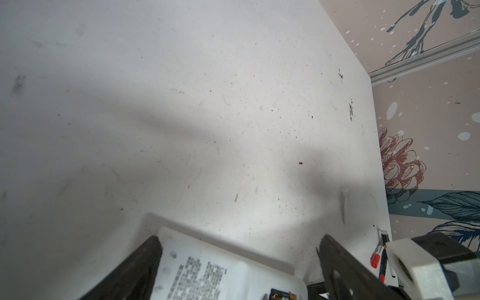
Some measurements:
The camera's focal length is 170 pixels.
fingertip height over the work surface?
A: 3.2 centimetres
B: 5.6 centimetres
B: 5.6 centimetres
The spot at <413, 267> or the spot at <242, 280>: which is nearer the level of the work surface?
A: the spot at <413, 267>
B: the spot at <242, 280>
B: the spot at <242, 280>
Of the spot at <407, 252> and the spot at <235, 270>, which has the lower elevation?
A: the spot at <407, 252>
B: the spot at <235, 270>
B: the spot at <235, 270>
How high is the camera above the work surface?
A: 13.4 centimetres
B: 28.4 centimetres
A: 13.4 centimetres
